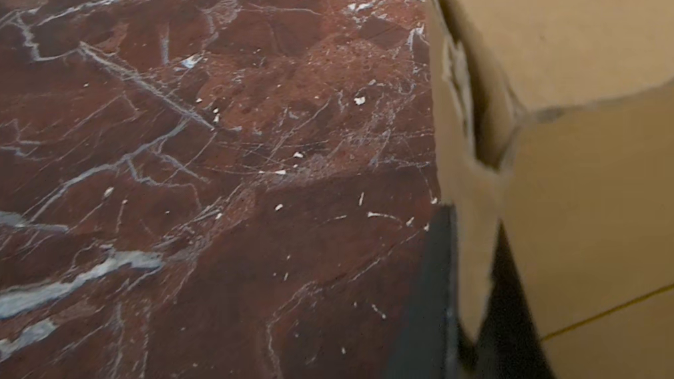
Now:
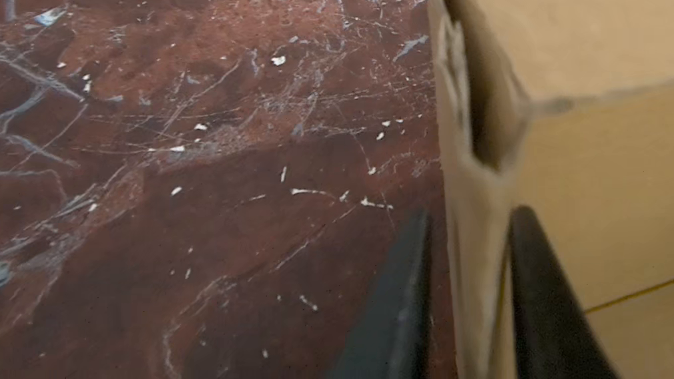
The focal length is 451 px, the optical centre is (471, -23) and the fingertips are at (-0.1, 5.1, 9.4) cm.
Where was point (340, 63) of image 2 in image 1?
[409, 104]
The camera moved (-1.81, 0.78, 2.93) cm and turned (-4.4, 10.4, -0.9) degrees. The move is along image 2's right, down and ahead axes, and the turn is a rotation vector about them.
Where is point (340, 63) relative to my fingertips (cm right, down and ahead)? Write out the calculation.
Match in image 1: (409, 104)
Lens distortion: small
Corrected for the turn = (409, 104) rotated by (4.4, -10.4, 0.9) degrees = (323, 70)
Shift in x = 323 − 340 = -17 px
Pixels from centre = 323 − 471 = -148 px
Depth = (focal length × move right − pixels from centre × move ahead) ÷ shift = (451 × (-1.81) − (-148) × 2.93) ÷ (-17) = (-816.31 − (-433.64)) ÷ (-17) = -382.67 ÷ (-17) = 22.5 cm
Right of the camera ≈ -6.6 cm
Down from the camera ≈ 4.0 cm
Offset = (right, down, depth) − fingertips = (-6.6, 4.0, 22.5) − (-0.1, 5.1, 9.4) = (-6.5, -1.1, 13.1) cm
If I closed now, would that point be between the fingertips? no
